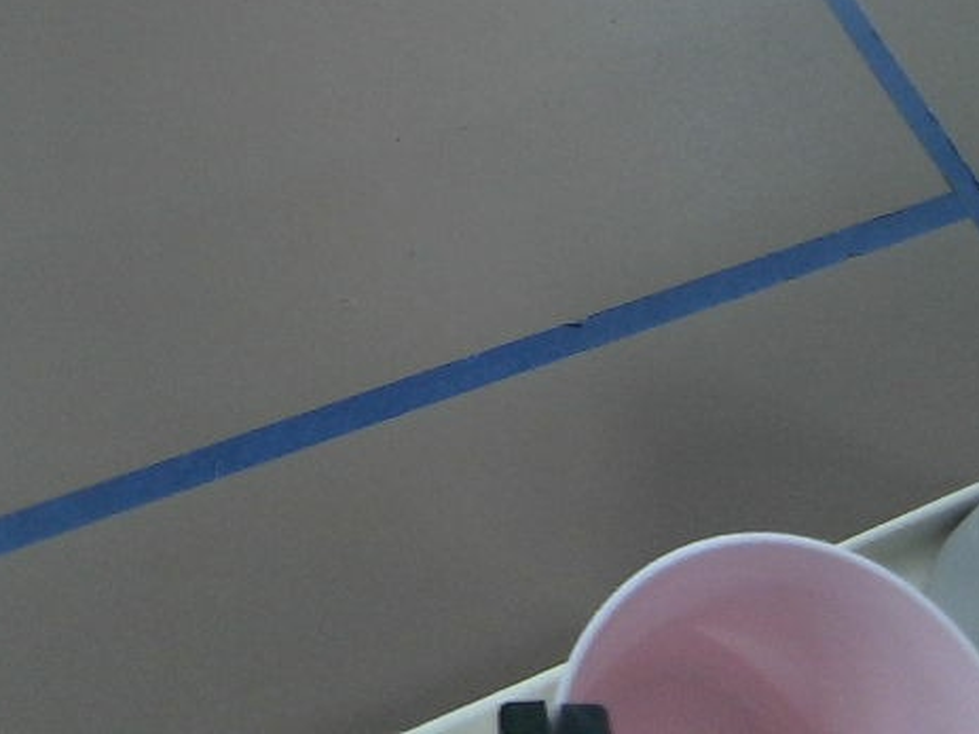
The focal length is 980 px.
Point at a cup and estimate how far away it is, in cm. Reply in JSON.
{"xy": [749, 633], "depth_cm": 20.6}
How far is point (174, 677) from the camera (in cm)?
23.9
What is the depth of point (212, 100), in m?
0.322
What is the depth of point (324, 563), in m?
0.253
